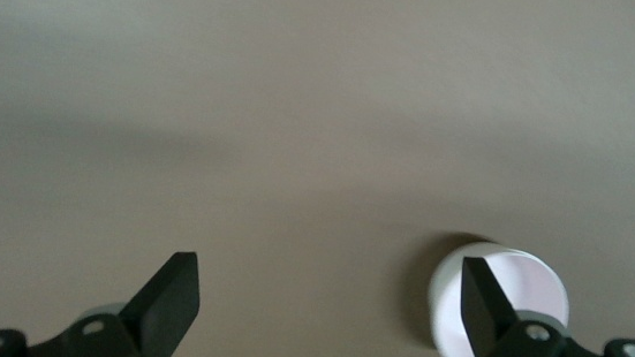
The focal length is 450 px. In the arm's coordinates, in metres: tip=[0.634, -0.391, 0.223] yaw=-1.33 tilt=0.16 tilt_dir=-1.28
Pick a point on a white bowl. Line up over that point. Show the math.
White bowl: at (447, 320)
Going straight down, the gripper lands at: (305, 166)
Gap right in the picture: about 0.110 m
Gap up in the picture: about -0.127 m
Picture right, in the arm's axes = (cos(yaw), sin(yaw)) = (cos(-1.33), sin(-1.33)) = (0.238, -0.971)
Picture up, in the arm's axes = (-sin(yaw), cos(yaw)) = (0.971, 0.238)
Move = gap right * picture right + gap up * picture up = 0.110 * (0.238, -0.971) + (-0.127) * (0.971, 0.238) = (-0.097, -0.137) m
Target = tip + move = (0.634, -0.391) + (-0.097, -0.137) = (0.537, -0.528) m
Length of the move = sqrt((-0.097)^2 + (-0.137)^2) = 0.168 m
Lined up to begin with (within 0.02 m)? 0.168 >= 0.02, so no
